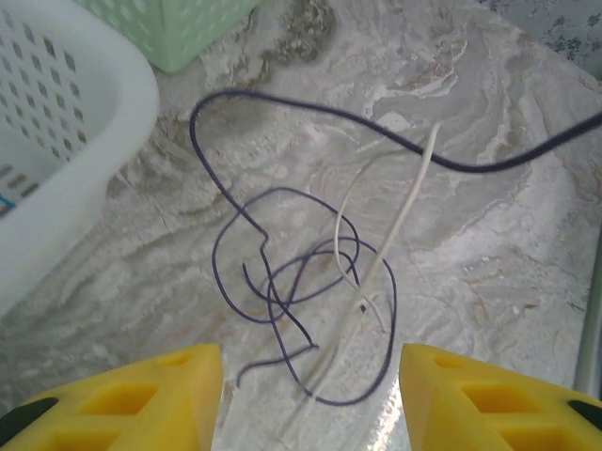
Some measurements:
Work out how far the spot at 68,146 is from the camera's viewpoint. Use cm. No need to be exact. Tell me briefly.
19 centimetres or so.
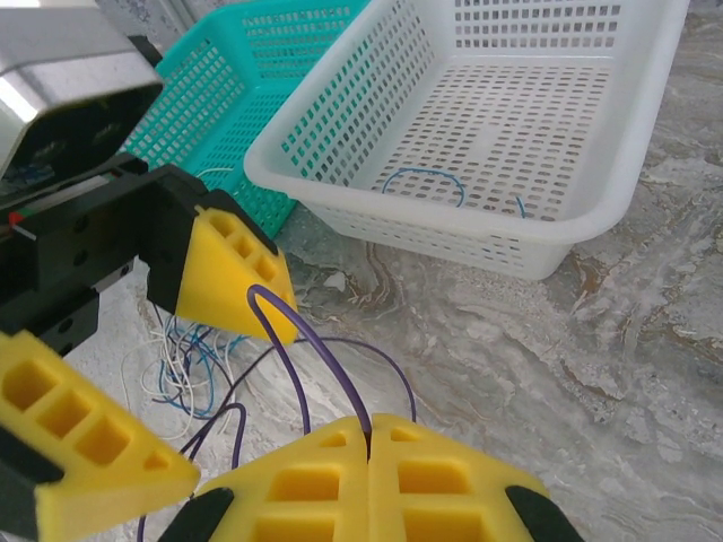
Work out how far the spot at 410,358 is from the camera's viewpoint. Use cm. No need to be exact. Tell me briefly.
32 centimetres or so.
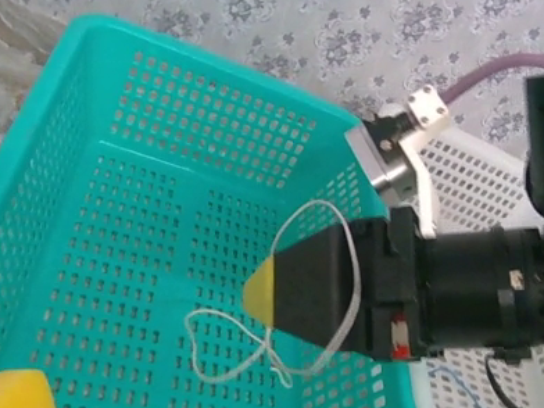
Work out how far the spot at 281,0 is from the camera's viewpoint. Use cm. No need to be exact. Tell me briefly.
56 centimetres or so.
